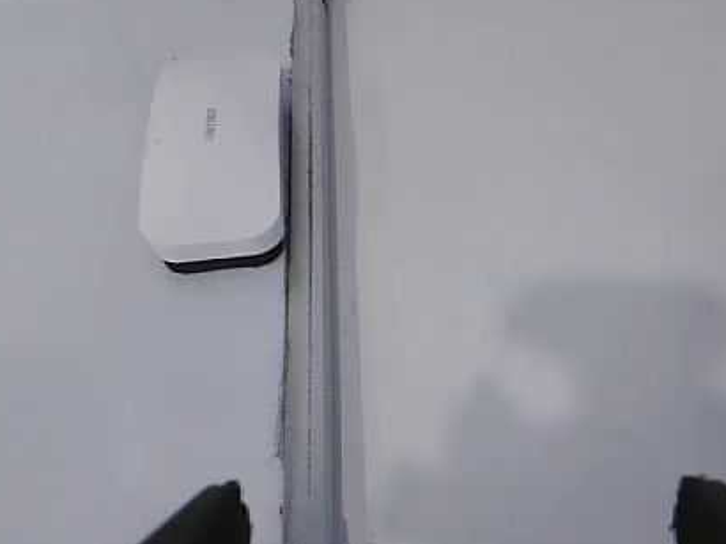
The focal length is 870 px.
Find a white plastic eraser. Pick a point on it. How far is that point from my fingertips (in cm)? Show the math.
Where the fingertips would meet: pixel (457, 535), depth: about 12.1 cm
White plastic eraser: pixel (211, 192), depth: about 38.5 cm
Forward = object depth - fingertip depth = 38.5 - 12.1 = 26.4 cm
Right of the fingertips: about -11.1 cm
Down from the fingertips: about -9.7 cm
Straight-line distance = sqrt(forward^2 + right^2 + down^2) = sqrt(26.4^2 + (-11.1)^2 + (-9.7)^2) = 30.2 cm
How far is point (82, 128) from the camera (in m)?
0.458
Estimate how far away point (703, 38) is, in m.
0.503
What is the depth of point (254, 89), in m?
0.425
